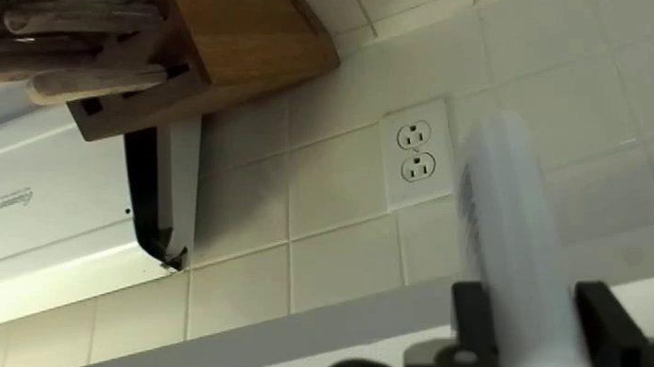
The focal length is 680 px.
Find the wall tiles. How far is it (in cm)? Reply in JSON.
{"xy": [337, 184], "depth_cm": 67.1}
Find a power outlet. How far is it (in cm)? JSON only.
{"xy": [416, 152], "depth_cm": 65.6}
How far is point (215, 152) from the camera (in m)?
0.742
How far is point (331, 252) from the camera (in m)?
0.638
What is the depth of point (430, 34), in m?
0.724
